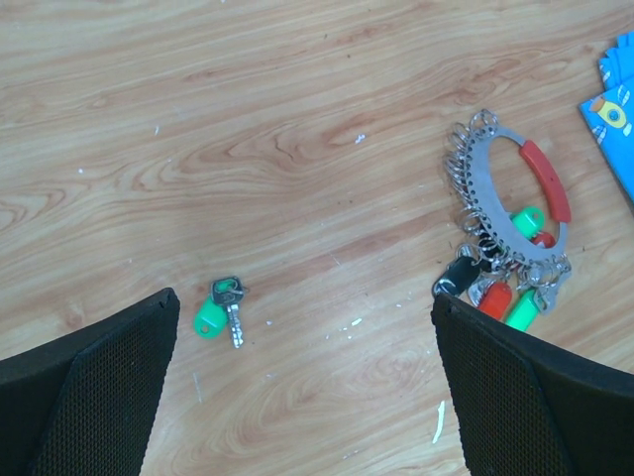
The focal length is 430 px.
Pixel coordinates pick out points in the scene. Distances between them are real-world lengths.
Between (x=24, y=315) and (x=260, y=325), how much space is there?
0.557ft

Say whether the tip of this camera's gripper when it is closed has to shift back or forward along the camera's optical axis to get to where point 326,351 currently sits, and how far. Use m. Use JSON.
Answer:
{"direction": "forward", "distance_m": 0.189}

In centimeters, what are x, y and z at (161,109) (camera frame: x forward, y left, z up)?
(33.7, 12.4, 10.2)

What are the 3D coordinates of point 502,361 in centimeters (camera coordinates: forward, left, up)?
(9.5, -4.1, -2.7)

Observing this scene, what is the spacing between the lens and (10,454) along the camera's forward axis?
0.064 m

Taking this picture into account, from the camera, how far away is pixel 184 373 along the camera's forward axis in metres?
0.315

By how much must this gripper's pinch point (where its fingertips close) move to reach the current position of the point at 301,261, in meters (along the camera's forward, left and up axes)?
(0.194, 0.008, 0.001)

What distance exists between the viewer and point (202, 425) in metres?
0.313

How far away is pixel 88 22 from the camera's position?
33.4cm

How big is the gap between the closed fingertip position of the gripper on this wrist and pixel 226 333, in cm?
19.5

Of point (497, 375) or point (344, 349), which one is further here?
point (344, 349)

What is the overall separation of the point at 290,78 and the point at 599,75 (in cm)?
30.8

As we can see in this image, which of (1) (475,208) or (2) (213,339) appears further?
(1) (475,208)

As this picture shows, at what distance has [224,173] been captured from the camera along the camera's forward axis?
13.39 inches

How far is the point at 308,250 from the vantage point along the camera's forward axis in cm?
34.5

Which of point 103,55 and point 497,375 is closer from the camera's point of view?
point 497,375

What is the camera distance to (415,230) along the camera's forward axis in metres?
0.366

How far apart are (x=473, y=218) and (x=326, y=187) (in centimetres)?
13.3

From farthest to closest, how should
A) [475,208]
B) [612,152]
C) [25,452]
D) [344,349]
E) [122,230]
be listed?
1. [612,152]
2. [475,208]
3. [344,349]
4. [122,230]
5. [25,452]

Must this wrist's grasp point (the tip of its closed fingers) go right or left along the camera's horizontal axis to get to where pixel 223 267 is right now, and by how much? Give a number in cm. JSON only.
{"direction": "left", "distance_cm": 6.8}

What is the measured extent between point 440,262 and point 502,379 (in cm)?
27.9

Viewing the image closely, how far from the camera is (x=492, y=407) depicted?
100mm

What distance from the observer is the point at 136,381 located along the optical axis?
11.1cm

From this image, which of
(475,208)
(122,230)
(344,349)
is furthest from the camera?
(475,208)

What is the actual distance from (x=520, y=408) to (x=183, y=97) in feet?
1.080

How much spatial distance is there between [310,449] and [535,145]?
1.075ft

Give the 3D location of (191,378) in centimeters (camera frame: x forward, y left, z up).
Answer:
(31.6, 9.4, -10.5)
